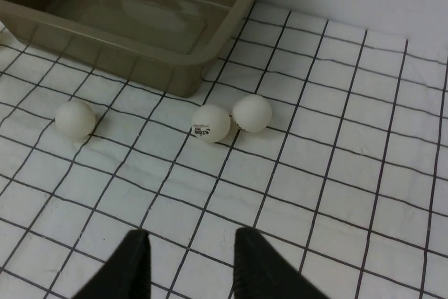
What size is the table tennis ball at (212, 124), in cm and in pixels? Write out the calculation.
Physical size: about 3.9 cm
Opposite edges: (193, 114), (228, 132)
Size in pixels = sqrt((228 - 193)^2 + (132 - 114)^2) = 39 px
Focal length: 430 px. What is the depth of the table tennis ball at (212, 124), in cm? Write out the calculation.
Distance = focal length * physical size / size in pixels = 430 * 3.9 / 39 = 43.0 cm
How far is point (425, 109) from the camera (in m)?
0.463
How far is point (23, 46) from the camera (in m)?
0.539
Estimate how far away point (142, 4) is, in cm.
57.9
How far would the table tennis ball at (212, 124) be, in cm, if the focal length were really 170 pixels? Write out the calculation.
Distance = focal length * physical size / size in pixels = 170 * 3.9 / 39 = 17.0 cm
